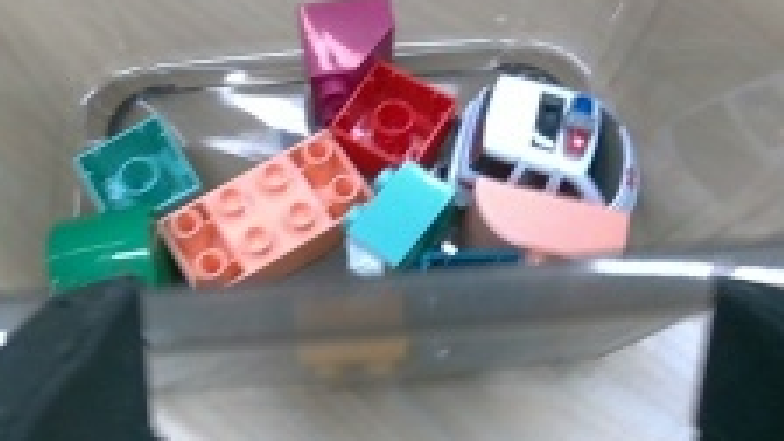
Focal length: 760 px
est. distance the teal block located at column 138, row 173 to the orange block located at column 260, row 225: 2 in
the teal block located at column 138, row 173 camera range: 10 in
